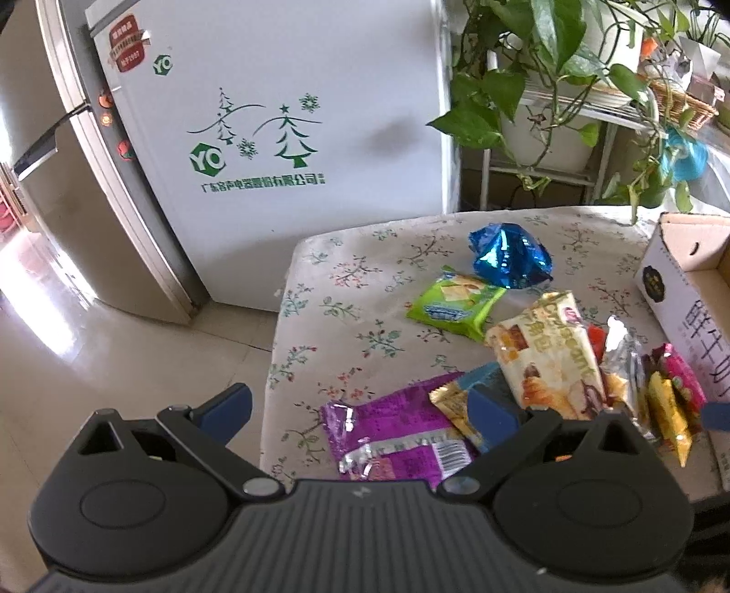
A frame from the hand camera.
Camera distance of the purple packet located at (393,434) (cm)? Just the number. 19.7
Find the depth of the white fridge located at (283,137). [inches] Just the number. 15.1
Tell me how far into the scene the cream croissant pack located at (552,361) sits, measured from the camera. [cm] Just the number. 18.1
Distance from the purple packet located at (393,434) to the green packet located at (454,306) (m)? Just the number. 0.133
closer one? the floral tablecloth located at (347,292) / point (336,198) floral tablecloth located at (347,292)
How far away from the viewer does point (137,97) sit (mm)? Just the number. 370
